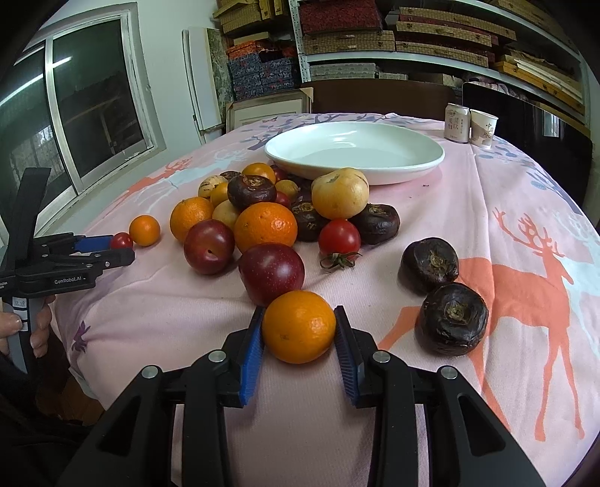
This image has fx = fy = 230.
How much is the width of the red tomato seen at (338, 237), in inches? No need to be exact.
1 inch

Is the white plate nearer to the camera than the red tomato seen at (338, 237), or the other way round?
(A) the white plate (B) the red tomato
(B)

